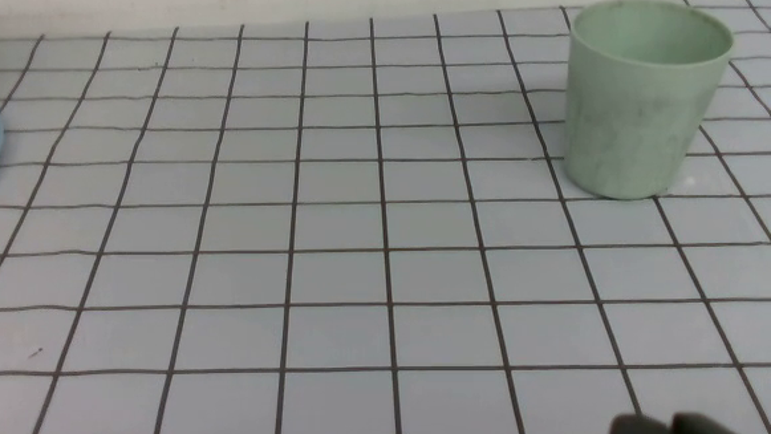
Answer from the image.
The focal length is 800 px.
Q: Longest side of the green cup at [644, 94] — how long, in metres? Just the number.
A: 0.099
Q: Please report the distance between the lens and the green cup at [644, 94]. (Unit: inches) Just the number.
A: 14.3
